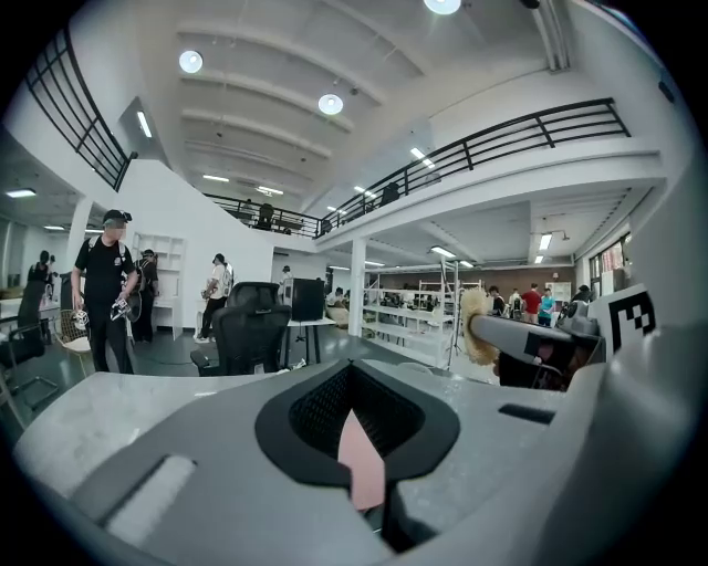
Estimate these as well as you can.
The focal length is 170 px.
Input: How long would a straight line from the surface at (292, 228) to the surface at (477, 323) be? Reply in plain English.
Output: 19.4ft
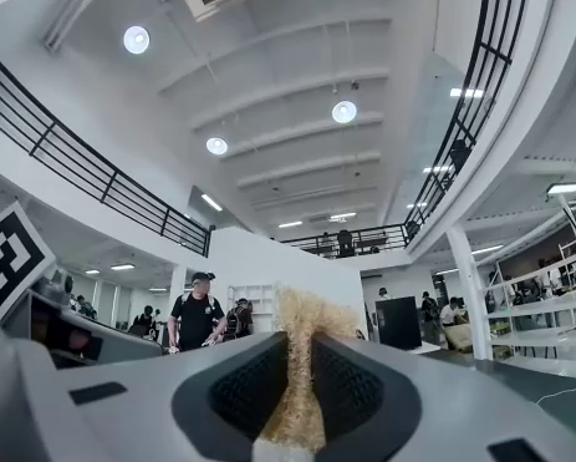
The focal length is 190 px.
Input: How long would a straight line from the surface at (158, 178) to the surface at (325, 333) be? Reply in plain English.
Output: 17.0ft
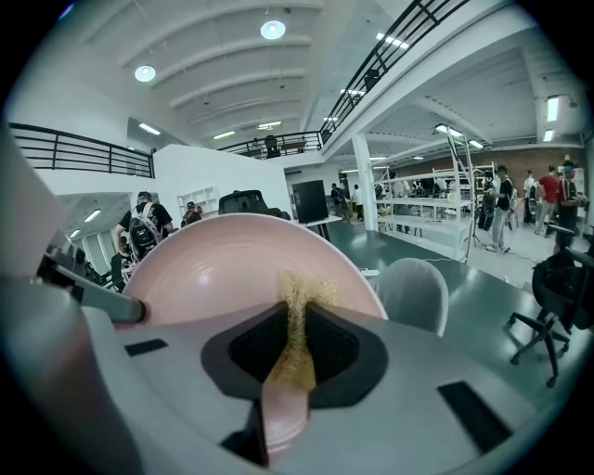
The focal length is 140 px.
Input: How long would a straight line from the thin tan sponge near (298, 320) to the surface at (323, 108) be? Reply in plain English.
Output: 20.6ft
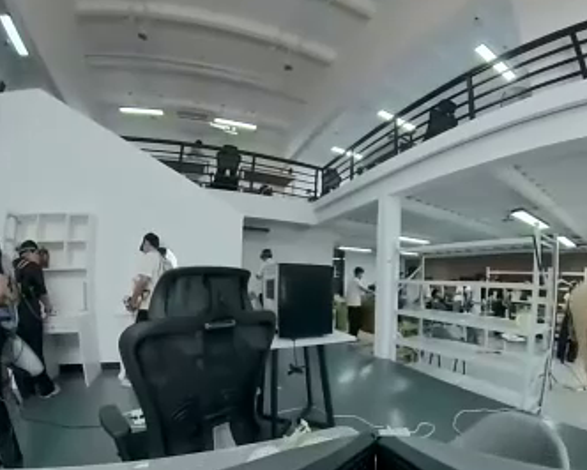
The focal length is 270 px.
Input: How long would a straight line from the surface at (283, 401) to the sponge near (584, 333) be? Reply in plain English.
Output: 8.3ft
